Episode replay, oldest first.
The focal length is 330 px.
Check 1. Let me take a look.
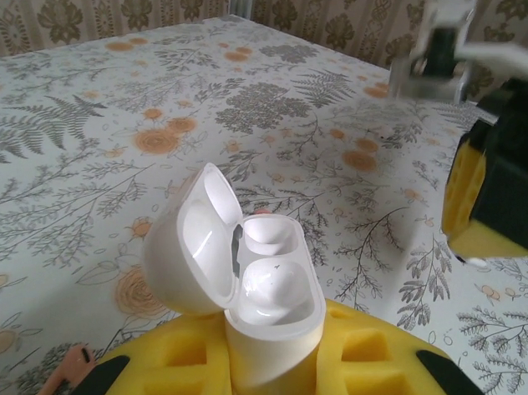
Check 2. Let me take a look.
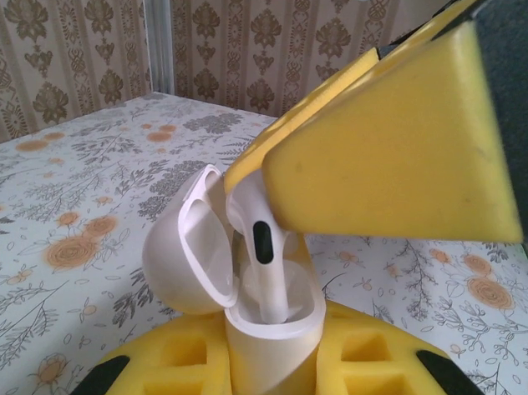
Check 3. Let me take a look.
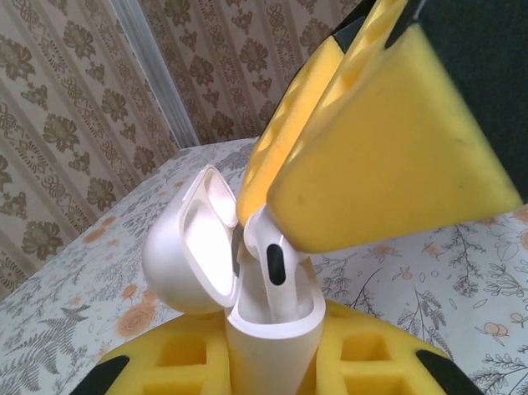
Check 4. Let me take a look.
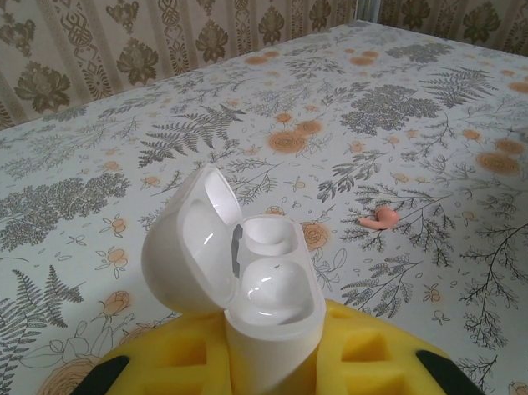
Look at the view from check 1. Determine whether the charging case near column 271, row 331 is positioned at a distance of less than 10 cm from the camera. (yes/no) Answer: Yes
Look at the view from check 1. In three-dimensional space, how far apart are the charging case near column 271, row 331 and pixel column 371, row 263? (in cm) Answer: Best guess: 21.6 cm.
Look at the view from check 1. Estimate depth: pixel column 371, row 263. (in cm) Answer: Around 25.8 cm.
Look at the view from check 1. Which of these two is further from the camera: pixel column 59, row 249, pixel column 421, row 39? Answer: Pixel column 59, row 249 is deeper.
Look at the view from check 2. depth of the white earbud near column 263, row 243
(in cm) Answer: It's about 6.0 cm away.
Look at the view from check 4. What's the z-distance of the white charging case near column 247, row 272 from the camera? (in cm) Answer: Looks like 7.9 cm.
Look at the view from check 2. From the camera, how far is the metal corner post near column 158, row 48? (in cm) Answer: The camera is 75.5 cm from the metal corner post near column 158, row 48.
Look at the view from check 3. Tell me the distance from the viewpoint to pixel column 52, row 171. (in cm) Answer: Roughly 58.3 cm from the viewpoint.
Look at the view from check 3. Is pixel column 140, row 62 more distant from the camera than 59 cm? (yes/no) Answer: Yes
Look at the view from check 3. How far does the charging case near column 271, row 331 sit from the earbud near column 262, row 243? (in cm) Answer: I'd say 1.7 cm.
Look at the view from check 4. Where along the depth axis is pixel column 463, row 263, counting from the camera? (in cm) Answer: I'd estimate 24.1 cm.
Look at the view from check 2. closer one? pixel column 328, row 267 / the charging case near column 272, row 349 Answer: I'd say the charging case near column 272, row 349.
